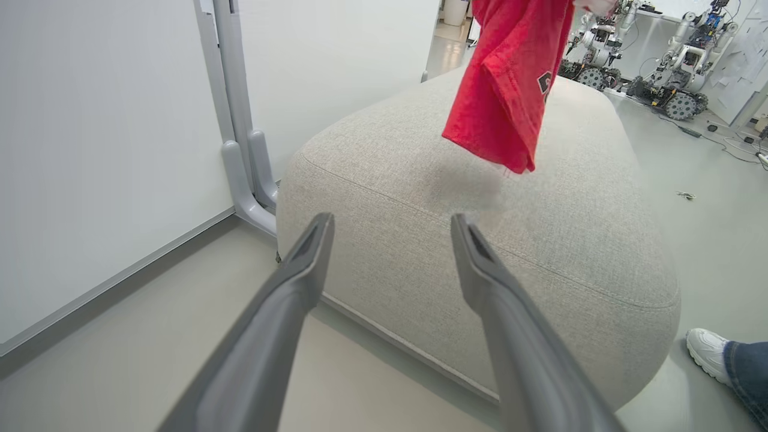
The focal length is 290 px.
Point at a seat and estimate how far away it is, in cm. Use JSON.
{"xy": [569, 240], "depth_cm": 32.8}
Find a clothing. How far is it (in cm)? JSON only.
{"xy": [510, 90], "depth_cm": 25.3}
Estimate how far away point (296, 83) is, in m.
0.703
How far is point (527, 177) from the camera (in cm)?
39.3
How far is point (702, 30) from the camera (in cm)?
225.2
